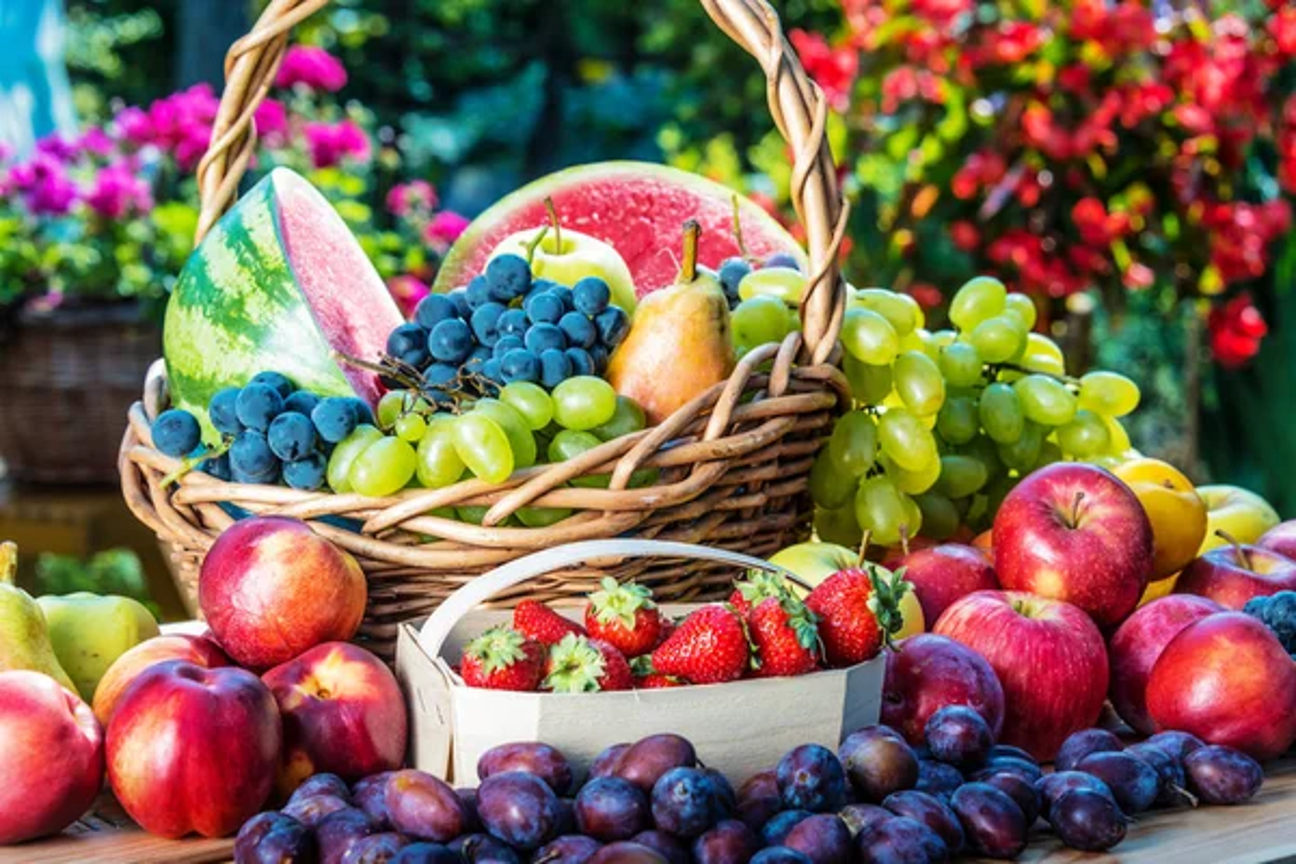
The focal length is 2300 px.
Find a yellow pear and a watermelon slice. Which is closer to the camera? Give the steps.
Yellow pear: at (677, 340), depth ≈ 105.6 cm
Watermelon slice: at (623, 219), depth ≈ 131.3 cm
Comparison: 105.6 < 131.3
Closer to the camera: yellow pear
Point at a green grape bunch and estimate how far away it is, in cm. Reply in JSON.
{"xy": [953, 415], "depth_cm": 119.9}
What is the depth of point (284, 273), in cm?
110.6
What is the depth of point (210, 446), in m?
1.058
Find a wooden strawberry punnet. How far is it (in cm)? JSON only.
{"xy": [616, 713], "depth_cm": 85.8}
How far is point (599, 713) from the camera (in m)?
0.857
